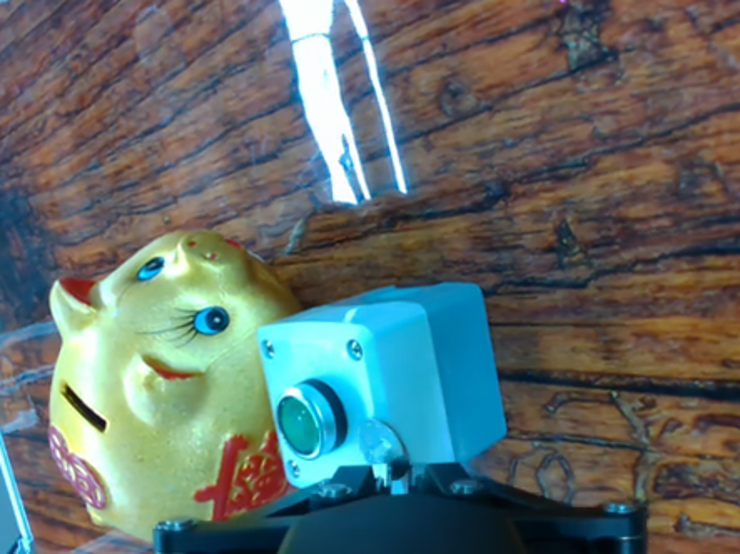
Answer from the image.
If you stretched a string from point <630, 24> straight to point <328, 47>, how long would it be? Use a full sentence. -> The 3D distance between point <630, 24> and point <328, 47> comes to 14.9 centimetres.
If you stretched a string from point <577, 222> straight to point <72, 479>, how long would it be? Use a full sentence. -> The 3D distance between point <577, 222> and point <72, 479> comes to 25.6 centimetres.
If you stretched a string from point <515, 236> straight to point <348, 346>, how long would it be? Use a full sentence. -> The 3D distance between point <515, 236> and point <348, 346> comes to 8.5 centimetres.
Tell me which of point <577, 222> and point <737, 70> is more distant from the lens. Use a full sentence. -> Of point <577, 222> and point <737, 70>, the more distant from the viewpoint is point <577, 222>.
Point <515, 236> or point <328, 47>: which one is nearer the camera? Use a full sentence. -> When point <515, 236> and point <328, 47> are compared by distance to the camera, the closer is point <515, 236>.
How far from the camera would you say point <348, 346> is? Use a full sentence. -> Point <348, 346> is at a depth of 28.4 centimetres.
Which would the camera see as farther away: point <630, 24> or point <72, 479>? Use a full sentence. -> Given point <630, 24> and point <72, 479>, the farther one from the lens is point <72, 479>.
